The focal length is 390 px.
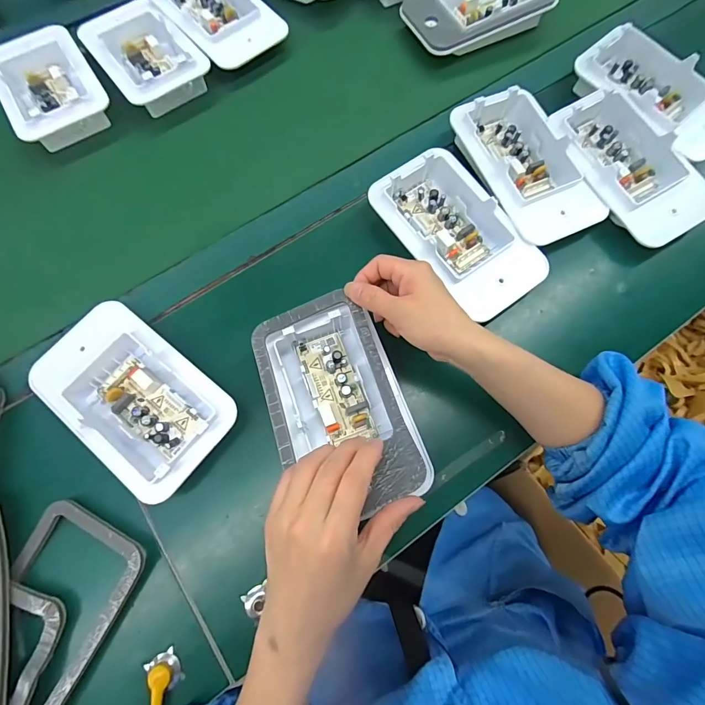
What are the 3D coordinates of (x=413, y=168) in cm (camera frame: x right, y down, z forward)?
(6.0, -18.2, 38.1)

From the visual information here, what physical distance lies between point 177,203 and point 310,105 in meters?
0.22

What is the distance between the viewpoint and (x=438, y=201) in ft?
1.31

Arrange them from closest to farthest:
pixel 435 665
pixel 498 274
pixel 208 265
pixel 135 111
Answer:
1. pixel 435 665
2. pixel 498 274
3. pixel 208 265
4. pixel 135 111

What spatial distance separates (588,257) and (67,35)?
2.213ft

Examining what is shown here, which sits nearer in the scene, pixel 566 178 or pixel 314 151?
pixel 566 178

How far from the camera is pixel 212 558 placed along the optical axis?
1.043 feet

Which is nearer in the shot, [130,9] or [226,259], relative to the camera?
[226,259]

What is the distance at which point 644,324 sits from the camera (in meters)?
0.38

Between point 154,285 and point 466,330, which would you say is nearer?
point 466,330

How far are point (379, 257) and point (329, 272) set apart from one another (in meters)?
0.13

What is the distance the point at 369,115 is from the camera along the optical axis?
0.51m

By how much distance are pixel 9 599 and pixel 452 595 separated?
15.65 inches

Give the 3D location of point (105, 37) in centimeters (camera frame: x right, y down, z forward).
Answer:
(-29.9, -38.1, 46.5)

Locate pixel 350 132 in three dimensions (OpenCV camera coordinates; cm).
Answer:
(-0.3, -29.6, 51.8)

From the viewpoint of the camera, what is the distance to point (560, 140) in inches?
15.57

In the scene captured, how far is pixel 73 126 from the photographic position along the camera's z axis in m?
0.45

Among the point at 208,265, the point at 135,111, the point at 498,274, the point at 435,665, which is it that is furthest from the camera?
the point at 135,111

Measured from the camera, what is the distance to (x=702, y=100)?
42.5cm

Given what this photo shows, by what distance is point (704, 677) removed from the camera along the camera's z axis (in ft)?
0.62

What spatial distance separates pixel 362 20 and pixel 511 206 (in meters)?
0.35

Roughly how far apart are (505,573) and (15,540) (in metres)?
0.48

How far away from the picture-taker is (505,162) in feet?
1.24
